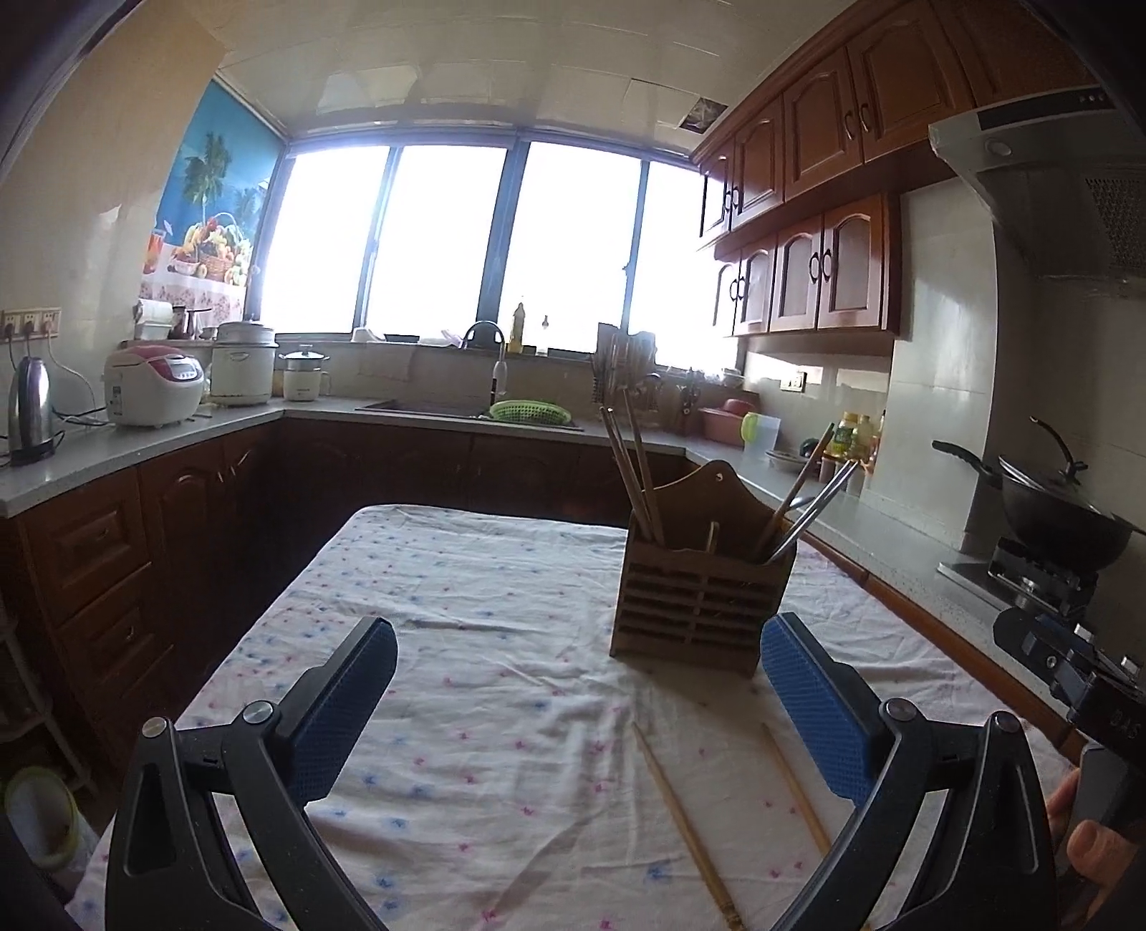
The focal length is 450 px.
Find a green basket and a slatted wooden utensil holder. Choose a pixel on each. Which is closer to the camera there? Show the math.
Green basket: at (511, 412), depth ≈ 165.2 cm
Slatted wooden utensil holder: at (694, 606), depth ≈ 39.6 cm
Compare the depths: 39.6 < 165.2
Closer: slatted wooden utensil holder
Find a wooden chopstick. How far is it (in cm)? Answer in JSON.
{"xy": [662, 783], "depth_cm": 26.1}
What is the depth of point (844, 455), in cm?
135.8
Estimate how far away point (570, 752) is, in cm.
28.9
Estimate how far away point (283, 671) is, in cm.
29.7
